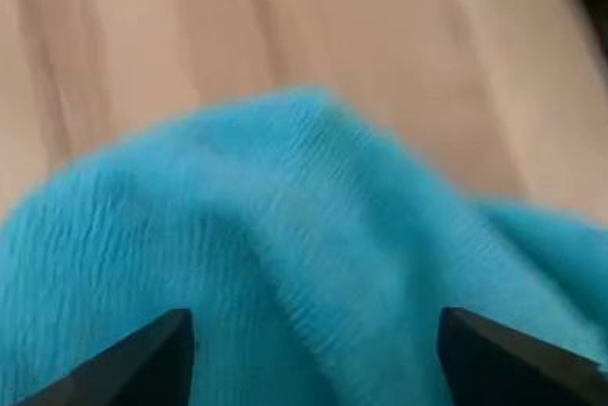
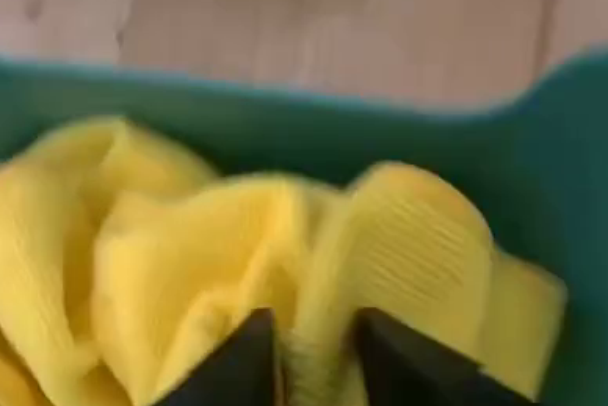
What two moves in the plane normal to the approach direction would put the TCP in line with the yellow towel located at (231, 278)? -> 0.7 in to the left; 0.3 in up.
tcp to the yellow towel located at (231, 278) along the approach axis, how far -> About 0.6 in.
